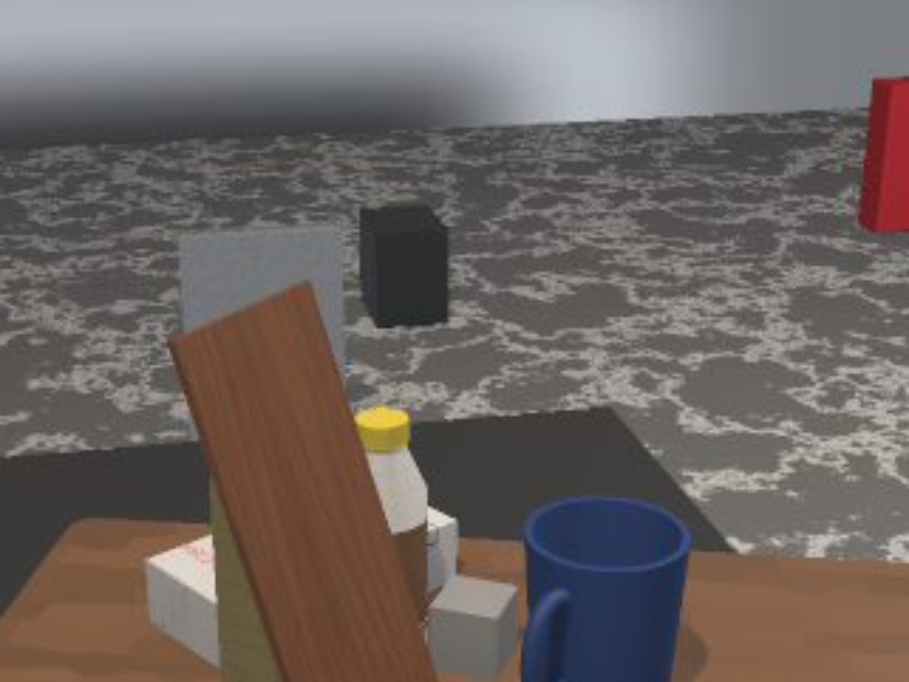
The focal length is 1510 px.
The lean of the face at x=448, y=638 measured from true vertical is 0 deg.
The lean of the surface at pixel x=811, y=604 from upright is 90 deg.
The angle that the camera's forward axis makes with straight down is 70 deg.
